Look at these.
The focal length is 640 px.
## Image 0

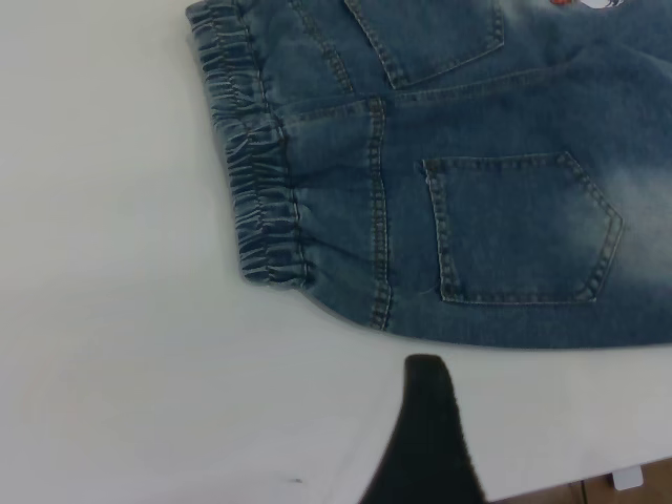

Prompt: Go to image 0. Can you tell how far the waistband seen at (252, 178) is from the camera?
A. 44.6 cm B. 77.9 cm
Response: A.

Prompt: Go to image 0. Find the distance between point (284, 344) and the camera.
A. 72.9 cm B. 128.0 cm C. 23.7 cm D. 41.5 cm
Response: D.

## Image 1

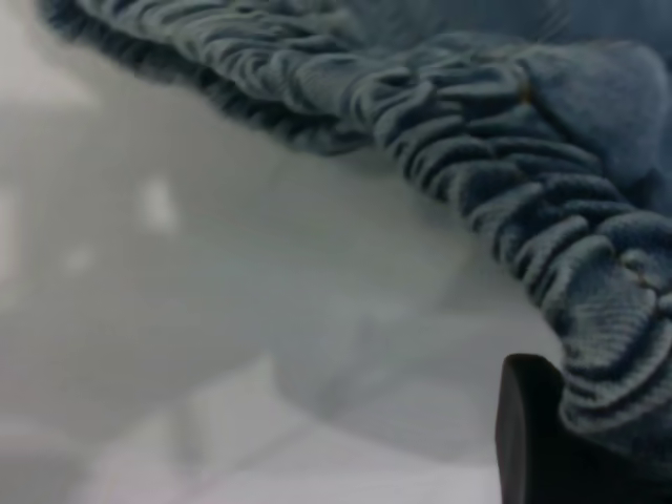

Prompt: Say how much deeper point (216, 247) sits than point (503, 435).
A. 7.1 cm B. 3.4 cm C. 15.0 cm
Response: C.

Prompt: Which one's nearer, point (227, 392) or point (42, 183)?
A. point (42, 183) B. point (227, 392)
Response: A.

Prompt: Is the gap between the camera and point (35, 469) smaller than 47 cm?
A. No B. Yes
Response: B.

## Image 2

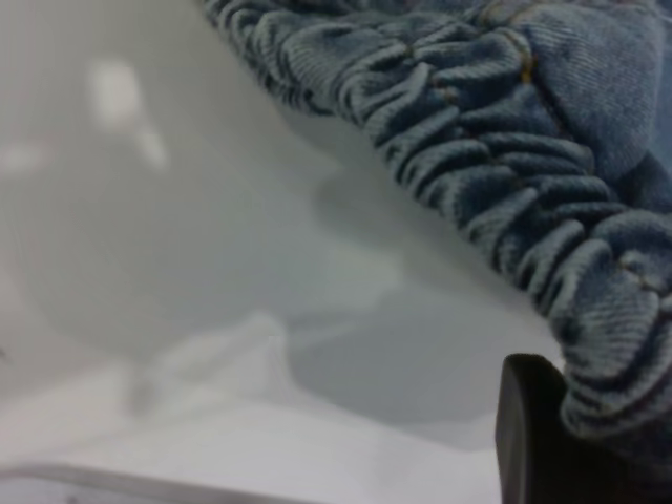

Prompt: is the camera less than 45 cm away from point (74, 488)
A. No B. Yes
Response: B.

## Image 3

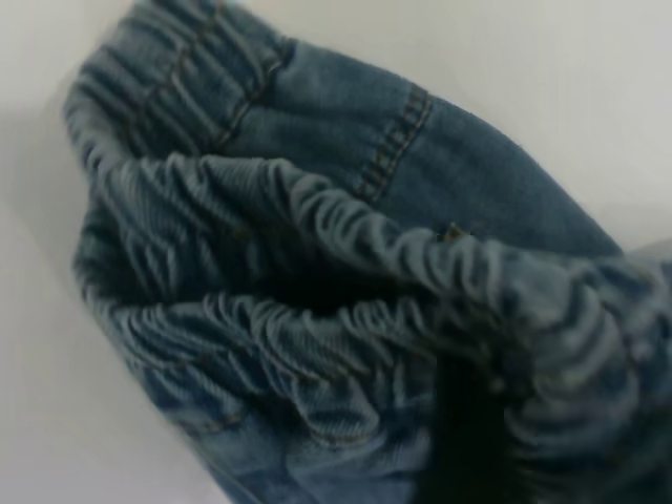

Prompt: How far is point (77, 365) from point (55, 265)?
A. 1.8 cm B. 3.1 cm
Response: B.

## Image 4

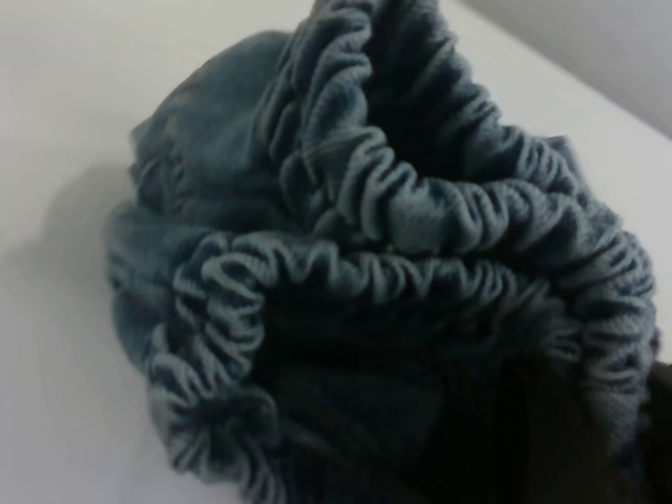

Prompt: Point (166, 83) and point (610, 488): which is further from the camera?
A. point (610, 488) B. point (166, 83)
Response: B.

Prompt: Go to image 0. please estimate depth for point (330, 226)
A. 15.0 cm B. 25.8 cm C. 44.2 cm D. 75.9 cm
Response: C.

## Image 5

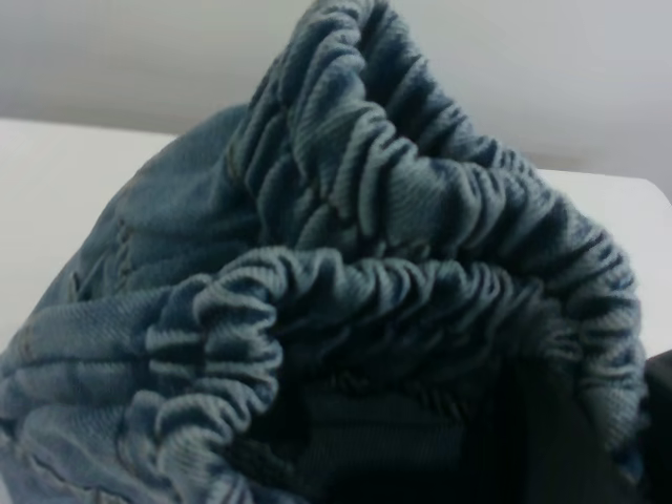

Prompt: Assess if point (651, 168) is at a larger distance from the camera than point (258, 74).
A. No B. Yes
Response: B.

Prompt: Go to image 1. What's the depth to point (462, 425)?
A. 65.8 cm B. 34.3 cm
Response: B.

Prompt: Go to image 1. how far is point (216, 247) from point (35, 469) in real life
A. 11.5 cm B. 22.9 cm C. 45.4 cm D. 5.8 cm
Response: A.

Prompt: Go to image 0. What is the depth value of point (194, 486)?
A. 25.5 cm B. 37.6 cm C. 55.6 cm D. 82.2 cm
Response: B.

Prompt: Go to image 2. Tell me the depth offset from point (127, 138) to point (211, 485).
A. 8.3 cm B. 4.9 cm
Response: B.

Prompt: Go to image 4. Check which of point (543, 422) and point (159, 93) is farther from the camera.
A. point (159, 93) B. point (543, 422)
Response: A.

